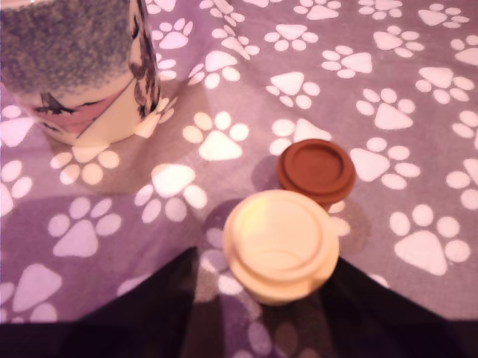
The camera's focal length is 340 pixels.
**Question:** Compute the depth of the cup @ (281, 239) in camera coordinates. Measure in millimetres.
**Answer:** 104 millimetres

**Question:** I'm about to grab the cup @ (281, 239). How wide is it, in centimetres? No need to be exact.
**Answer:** 3 centimetres

